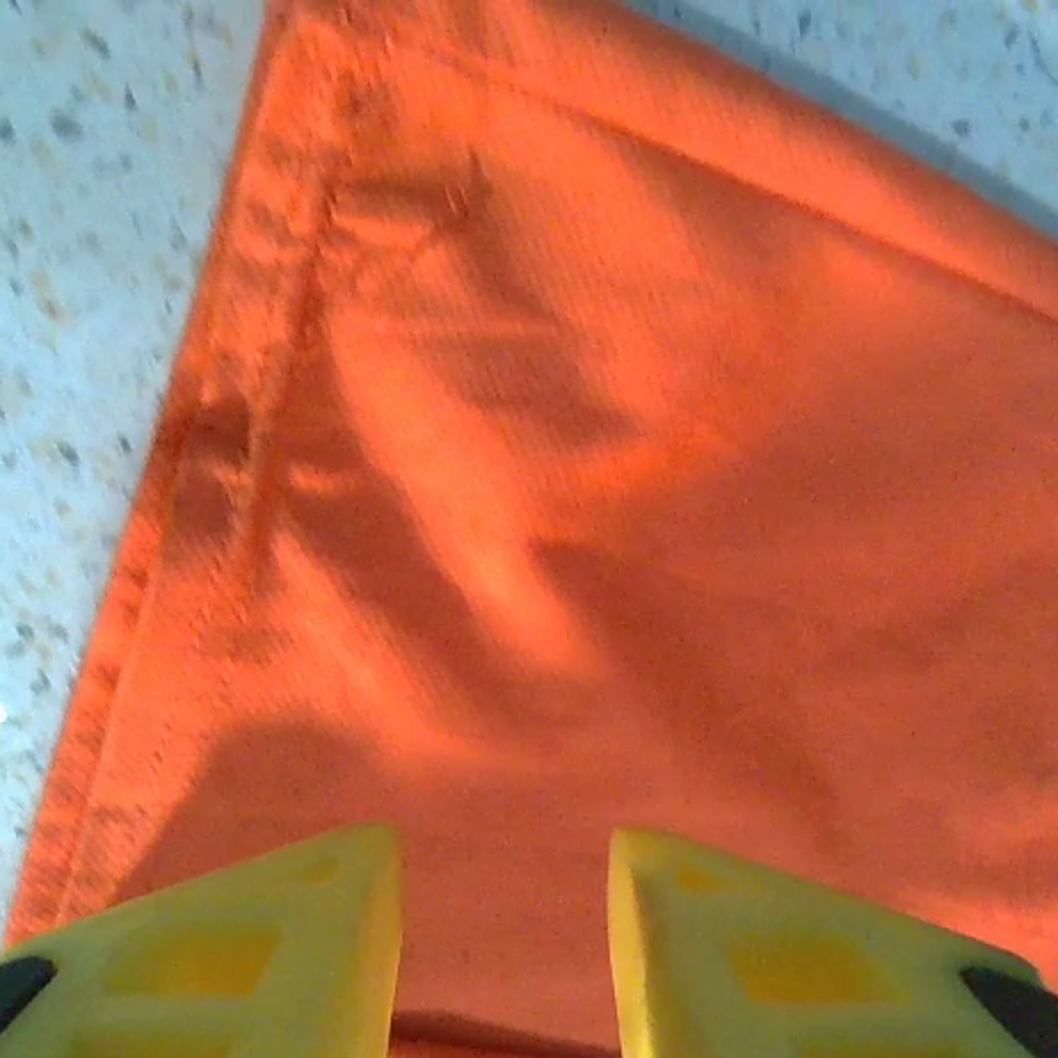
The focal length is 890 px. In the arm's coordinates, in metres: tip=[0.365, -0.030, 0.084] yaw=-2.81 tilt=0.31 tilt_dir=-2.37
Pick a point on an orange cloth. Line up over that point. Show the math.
Orange cloth: at (640, 458)
Where the gripper would land: (391, 611)
Error right in the picture ≈ 0.046 m
Error up in the picture ≈ 0.025 m
Picture right, in the arm's axes = (cos(yaw), sin(yaw)) = (cos(-2.81), sin(-2.81)) = (-0.946, -0.326)
Picture up, in the arm's axes = (-sin(yaw), cos(yaw)) = (0.326, -0.946)
Move = error right × picture right + error up × picture up = 0.046 × (-0.946, -0.326) + 0.025 × (0.326, -0.946) = (-0.035, -0.039) m
Target = tip + move = (0.365, -0.030) + (-0.035, -0.039) = (0.330, -0.069) m
Length of the move = √((-0.035)² + (-0.039)²) = 0.052 m
Lined up already (within 0.02 m)? 0.052 ≥ 0.02, so no
